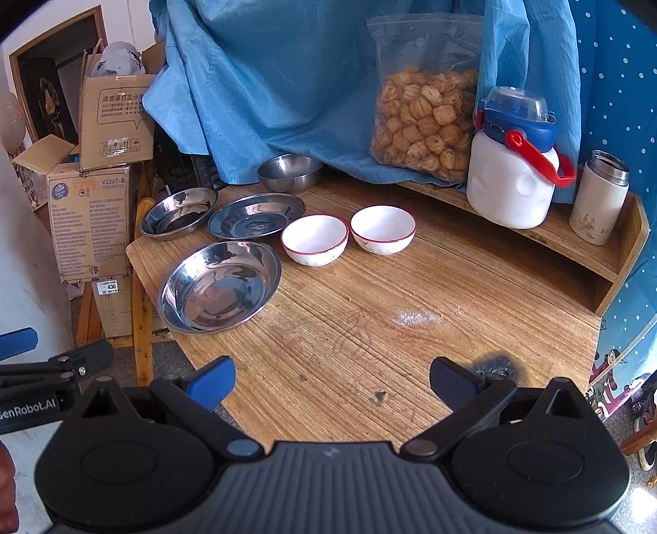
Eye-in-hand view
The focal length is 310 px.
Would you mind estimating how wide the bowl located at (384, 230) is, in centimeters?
8.2 centimeters
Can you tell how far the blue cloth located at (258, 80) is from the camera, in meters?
0.485 meters or so.
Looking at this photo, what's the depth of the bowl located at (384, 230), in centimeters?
About 39.5 centimeters.
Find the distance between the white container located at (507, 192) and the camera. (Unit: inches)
Roughly 10.2 inches.
